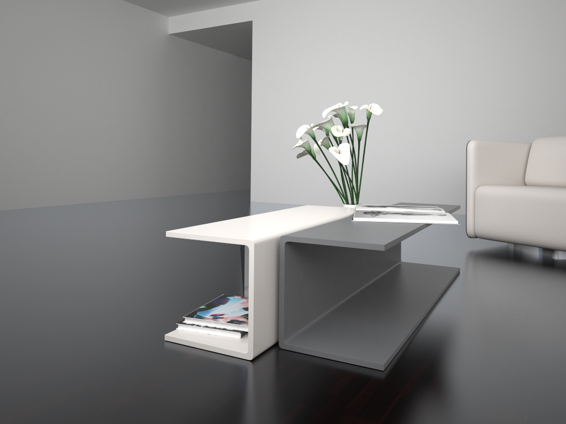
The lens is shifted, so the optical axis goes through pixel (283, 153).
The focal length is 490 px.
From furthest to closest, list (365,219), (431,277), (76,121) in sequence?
(76,121) → (431,277) → (365,219)

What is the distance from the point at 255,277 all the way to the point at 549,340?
90cm

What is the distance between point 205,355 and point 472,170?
2.21m

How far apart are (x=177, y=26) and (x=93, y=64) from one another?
4.75 ft

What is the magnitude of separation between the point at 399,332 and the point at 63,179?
15.8ft

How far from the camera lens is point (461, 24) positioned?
482 centimetres

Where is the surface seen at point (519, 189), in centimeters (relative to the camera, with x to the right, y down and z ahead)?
(134, 20, 275)

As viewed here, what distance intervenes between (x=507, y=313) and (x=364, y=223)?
60 centimetres

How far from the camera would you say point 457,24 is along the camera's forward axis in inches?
191

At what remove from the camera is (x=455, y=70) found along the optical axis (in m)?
4.85

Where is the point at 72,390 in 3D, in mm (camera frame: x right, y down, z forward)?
(-475, 535, 1100)

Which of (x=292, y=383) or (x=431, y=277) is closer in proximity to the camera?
(x=292, y=383)

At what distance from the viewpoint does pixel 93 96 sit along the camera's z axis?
18.7ft

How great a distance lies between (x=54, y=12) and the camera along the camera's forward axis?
5.27 m

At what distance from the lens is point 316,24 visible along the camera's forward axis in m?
5.63

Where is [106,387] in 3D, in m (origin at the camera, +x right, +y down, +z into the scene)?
(-0.40, 0.54, 1.11)

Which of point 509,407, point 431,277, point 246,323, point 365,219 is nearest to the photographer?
point 509,407

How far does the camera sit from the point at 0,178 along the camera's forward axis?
4768mm

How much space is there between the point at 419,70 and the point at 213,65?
366cm

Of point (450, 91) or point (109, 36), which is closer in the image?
point (450, 91)

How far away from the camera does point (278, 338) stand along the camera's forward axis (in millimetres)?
1353

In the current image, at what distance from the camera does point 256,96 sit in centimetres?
603

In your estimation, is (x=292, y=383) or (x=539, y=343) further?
(x=539, y=343)
